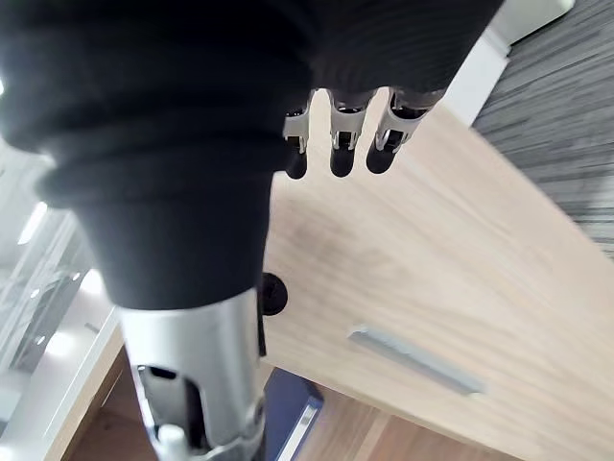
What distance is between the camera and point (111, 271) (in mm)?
63

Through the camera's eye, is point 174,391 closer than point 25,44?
No

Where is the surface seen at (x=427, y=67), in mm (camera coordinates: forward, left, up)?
(82, -37, 49)

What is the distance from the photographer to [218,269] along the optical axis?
2.51 inches

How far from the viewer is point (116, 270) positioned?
0.062 m

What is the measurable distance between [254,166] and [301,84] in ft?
0.070

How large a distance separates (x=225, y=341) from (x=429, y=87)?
0.098 metres

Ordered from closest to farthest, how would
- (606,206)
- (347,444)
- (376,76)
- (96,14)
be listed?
(96,14), (376,76), (347,444), (606,206)

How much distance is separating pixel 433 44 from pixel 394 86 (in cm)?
2.1

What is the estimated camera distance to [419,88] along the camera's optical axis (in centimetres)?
9.3

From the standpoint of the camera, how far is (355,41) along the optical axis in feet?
0.225

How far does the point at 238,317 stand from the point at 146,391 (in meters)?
0.028

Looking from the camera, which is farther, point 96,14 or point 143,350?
point 143,350

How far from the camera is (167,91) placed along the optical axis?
48 millimetres

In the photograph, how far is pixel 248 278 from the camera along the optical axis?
0.228 ft

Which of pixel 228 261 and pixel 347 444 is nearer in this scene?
pixel 228 261

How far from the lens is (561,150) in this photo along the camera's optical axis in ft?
2.904

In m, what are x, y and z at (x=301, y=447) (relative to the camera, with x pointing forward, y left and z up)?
(0.565, -0.007, -0.403)

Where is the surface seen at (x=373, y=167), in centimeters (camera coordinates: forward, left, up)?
(18.9, -4.9, 4.8)

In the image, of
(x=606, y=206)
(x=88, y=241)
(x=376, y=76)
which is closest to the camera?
(x=88, y=241)

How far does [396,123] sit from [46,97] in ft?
0.438

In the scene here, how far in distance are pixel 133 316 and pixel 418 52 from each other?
0.095 m

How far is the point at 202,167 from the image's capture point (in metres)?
0.055
